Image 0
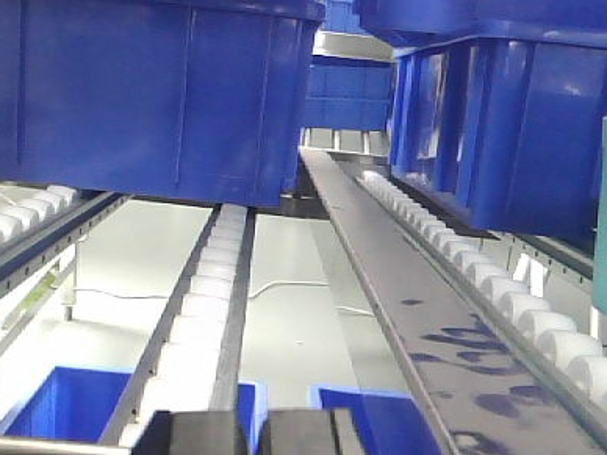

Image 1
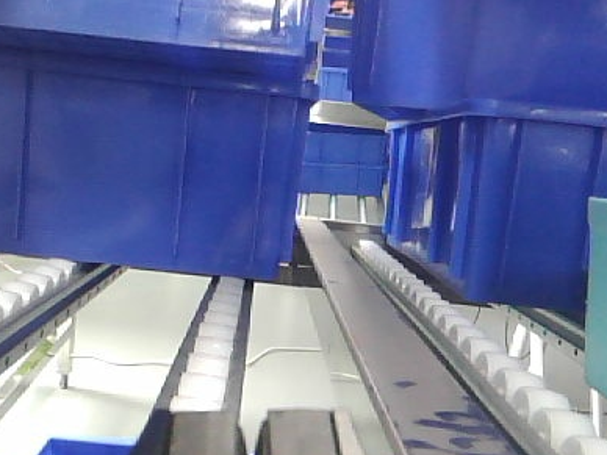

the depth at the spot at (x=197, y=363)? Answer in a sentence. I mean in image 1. The spot at (x=197, y=363) appears at a camera distance of 45.1 centimeters.
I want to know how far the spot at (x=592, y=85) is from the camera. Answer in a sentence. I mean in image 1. The distance between the lens and the spot at (x=592, y=85) is 77.9 centimeters.
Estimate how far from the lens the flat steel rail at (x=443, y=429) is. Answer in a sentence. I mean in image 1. In camera coordinates, the flat steel rail at (x=443, y=429) has a depth of 33.2 centimeters.
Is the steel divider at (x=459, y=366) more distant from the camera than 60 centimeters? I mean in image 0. no
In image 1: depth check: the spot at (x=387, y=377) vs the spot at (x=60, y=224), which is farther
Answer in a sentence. Of the spot at (x=387, y=377) and the spot at (x=60, y=224), the one farther from the camera is the spot at (x=60, y=224).
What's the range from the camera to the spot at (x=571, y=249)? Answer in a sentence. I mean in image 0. The range from the camera to the spot at (x=571, y=249) is 65.7 centimeters.
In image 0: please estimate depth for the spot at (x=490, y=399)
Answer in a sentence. In camera coordinates, the spot at (x=490, y=399) has a depth of 26.6 centimeters.
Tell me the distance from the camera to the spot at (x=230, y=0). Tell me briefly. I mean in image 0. The depth of the spot at (x=230, y=0) is 60.0 centimeters.
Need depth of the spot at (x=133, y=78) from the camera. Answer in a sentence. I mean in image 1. In camera coordinates, the spot at (x=133, y=78) has a depth of 61.6 centimeters.
